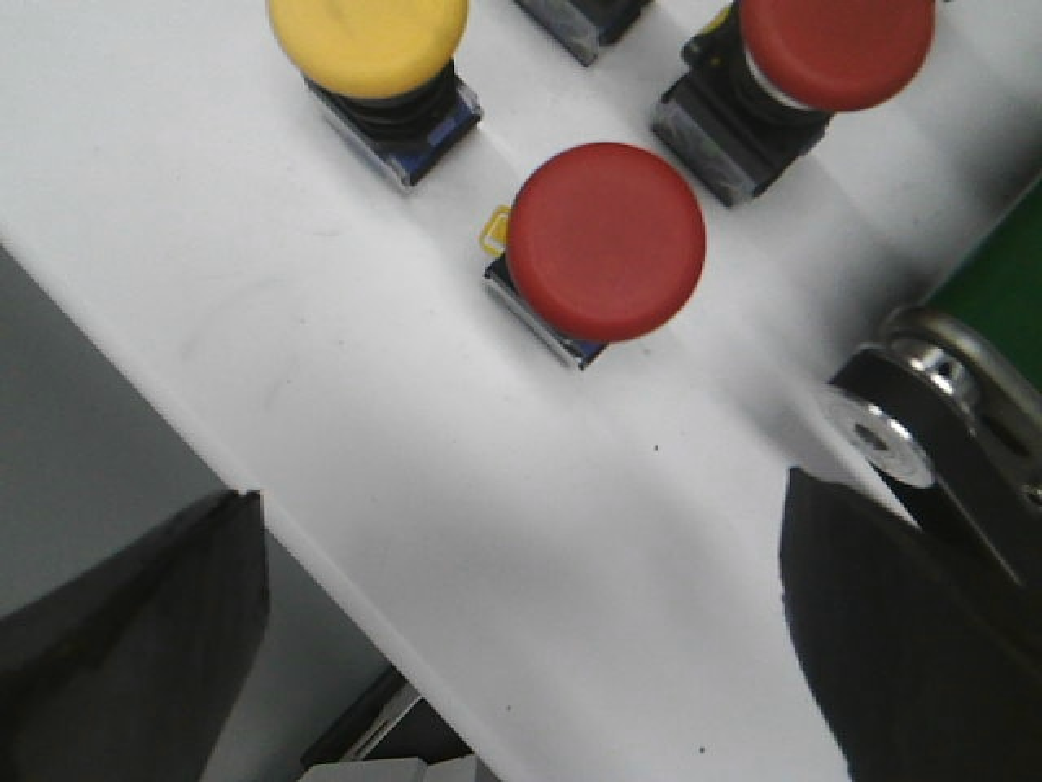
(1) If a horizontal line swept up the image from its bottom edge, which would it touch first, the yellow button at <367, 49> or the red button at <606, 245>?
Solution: the red button
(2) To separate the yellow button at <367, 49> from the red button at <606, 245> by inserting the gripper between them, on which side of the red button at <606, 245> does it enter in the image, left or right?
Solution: left
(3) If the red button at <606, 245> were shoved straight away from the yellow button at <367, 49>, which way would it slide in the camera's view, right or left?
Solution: right
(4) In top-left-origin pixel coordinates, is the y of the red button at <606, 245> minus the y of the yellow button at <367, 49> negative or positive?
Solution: positive
